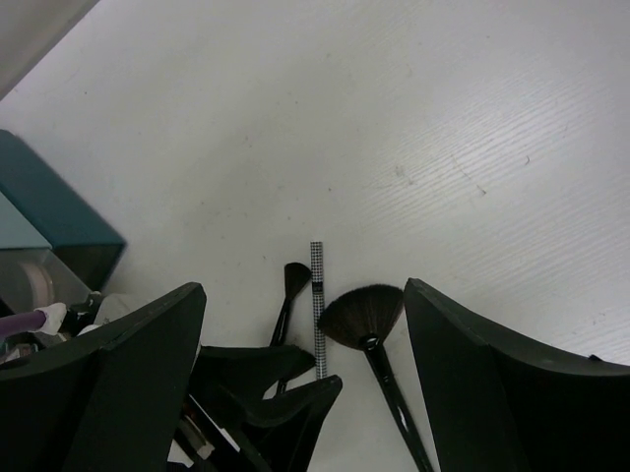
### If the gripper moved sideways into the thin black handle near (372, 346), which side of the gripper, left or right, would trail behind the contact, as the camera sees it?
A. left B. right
A.

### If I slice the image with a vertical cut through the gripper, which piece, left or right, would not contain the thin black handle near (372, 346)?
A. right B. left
B.

